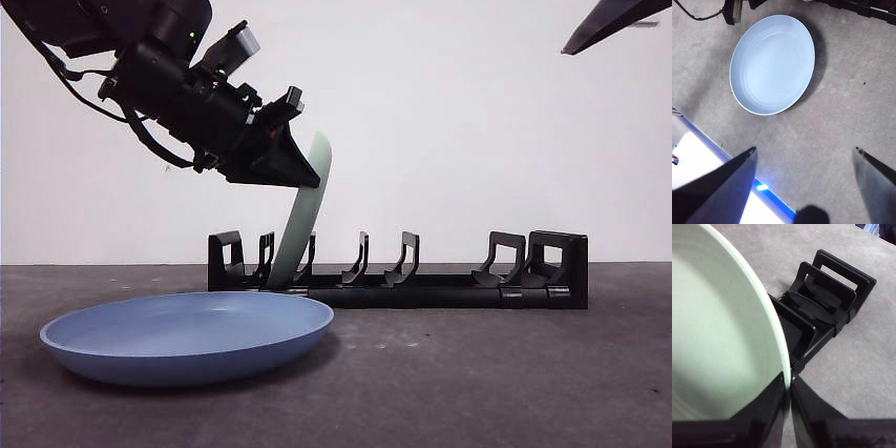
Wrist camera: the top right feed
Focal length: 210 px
Prompt: How far forward until the jaws are level with the blue plate at 772,63 (mm)?
Response: about 325 mm

Prompt: Please state the horizontal and vertical adjustment that aligns the gripper's axis with the blue plate at 772,63. [mm]
Response: 74 mm to the left, 7 mm up

